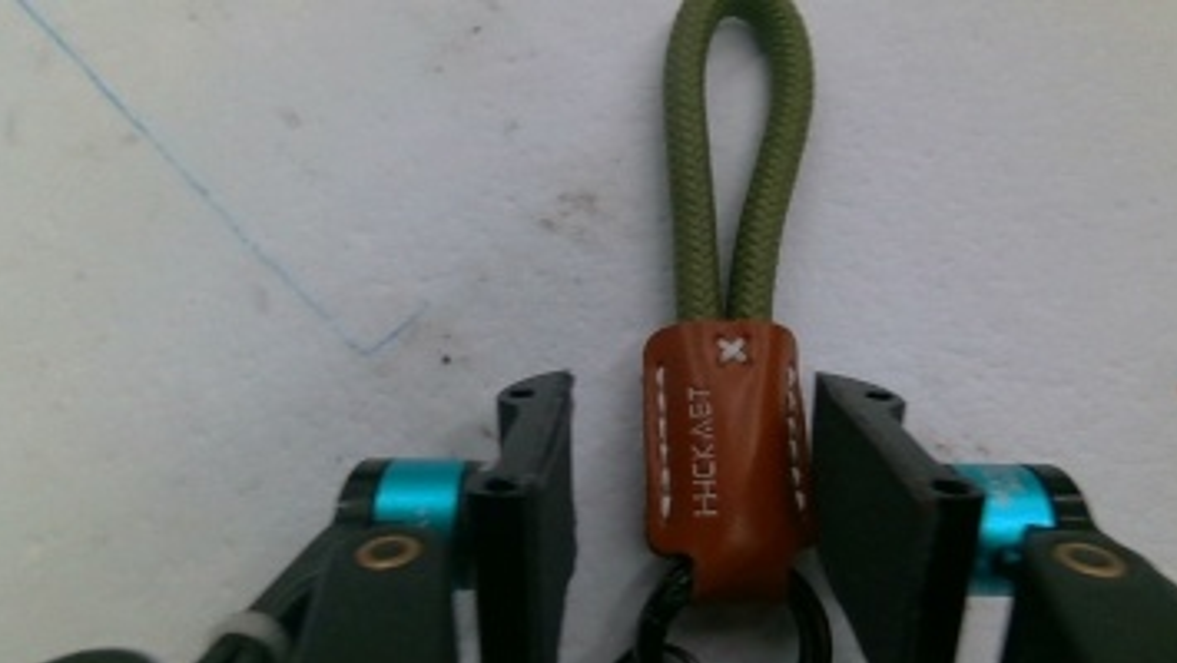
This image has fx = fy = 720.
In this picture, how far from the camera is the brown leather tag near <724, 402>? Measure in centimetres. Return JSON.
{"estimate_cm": 10.0}
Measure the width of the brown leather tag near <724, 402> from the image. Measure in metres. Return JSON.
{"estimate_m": 0.022}
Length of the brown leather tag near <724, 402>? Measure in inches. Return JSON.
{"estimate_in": 1.5}
